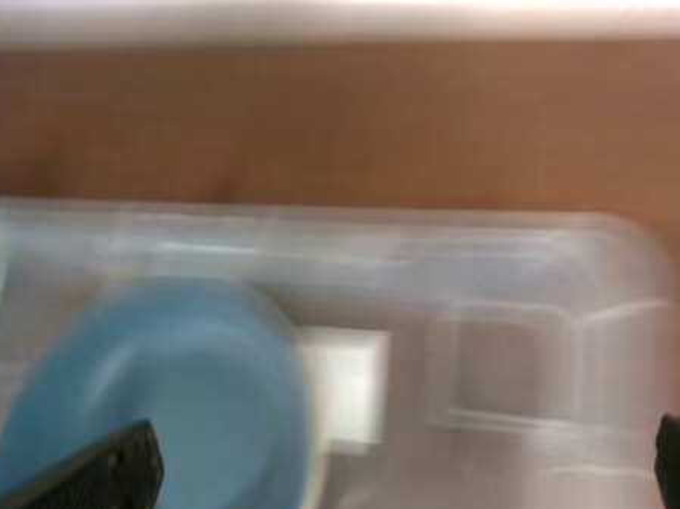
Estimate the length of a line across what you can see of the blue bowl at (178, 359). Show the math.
Actual span: about 19.0 cm
Edge pixels: (33, 372), (309, 441)
Span in pixels = sqrt((309 - 33)^2 + (441 - 372)^2) = 284 px
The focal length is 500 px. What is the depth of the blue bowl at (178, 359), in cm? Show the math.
Distance from the camera = focal length * actual span / span in pixels = 500 * 19.0 / 284 = 33.5 cm
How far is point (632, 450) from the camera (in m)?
0.29
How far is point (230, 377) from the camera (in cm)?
33.8
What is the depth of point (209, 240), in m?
0.40
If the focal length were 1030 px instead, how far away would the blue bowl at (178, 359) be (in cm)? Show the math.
Distance from the camera = focal length * actual span / span in pixels = 1030 * 19.0 / 284 = 68.9 cm
